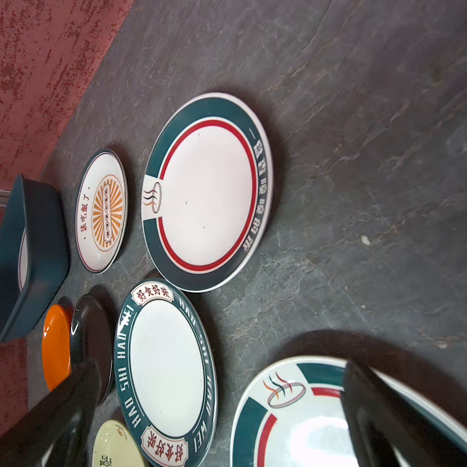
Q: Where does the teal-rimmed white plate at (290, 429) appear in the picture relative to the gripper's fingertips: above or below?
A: below
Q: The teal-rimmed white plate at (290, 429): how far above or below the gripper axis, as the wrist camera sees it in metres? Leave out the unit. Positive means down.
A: 0.125
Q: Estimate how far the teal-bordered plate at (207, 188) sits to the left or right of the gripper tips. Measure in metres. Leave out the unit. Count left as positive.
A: 0.007
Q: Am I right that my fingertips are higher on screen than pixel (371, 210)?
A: no
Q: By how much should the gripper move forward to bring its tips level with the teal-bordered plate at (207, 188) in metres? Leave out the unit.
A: 0.194
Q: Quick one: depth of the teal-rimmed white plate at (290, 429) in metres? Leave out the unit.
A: 0.194
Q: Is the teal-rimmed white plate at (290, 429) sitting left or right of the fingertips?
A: right
